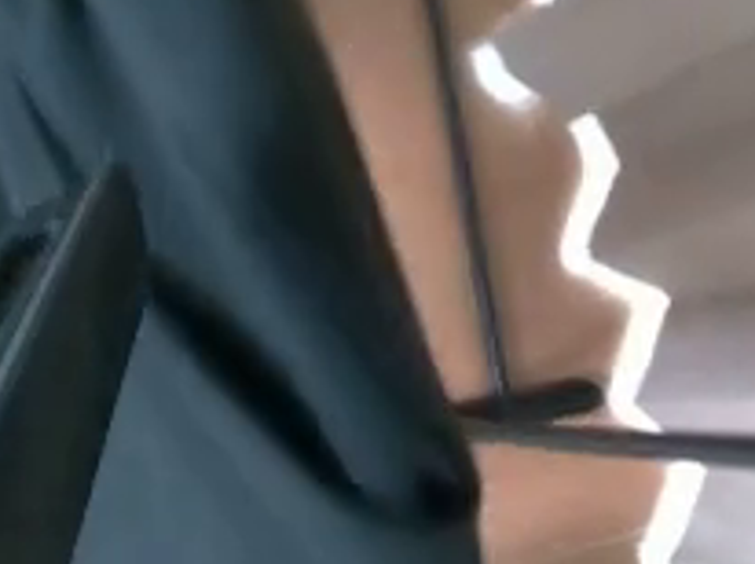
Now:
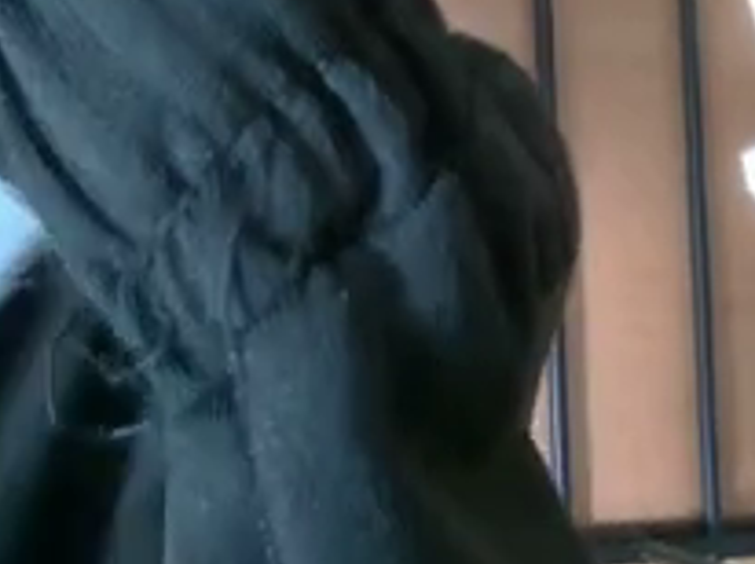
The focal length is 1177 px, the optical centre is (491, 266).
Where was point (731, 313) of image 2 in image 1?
[497, 200]
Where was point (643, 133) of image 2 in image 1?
[391, 41]
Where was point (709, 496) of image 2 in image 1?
[497, 375]
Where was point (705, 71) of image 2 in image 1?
out of view
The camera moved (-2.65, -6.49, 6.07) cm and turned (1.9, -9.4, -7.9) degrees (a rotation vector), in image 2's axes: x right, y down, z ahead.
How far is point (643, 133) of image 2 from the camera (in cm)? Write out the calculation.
Same point in image 1: (391, 41)
Lens distortion: small
Without the rotation = (391, 41) rotated by (-1.9, 9.4, 7.9) degrees = (613, 83)
Parallax in y = 83 - 133 = -50 px
Pixels from centre = 83 - 266 = -183 px
Depth = (focal length × move down - pixels from centre × move ahead) / parallax = (1177 × (-6.49) - (-183) × 6.07) / (-50) = (-7638.73 - (-1110.81)) / (-50) = -6527.92 / (-50) = 130.6 cm
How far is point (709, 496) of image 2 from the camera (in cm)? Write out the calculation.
Same point in image 1: (497, 375)
Lens distortion: small
Without the rotation = (497, 375) rotated by (-1.9, 9.4, 7.9) degrees = (674, 429)
Parallax in y = 429 - 496 = -67 px
Pixels from centre = 429 - 266 = 163 px
Depth = (focal length × move down - pixels from centre × move ahead) / parallax = (1177 × (-6.49) - 163 × 6.07) / (-67) = (-7638.73 - 989.41) / (-67) = -8628.14 / (-67) = 128.8 cm
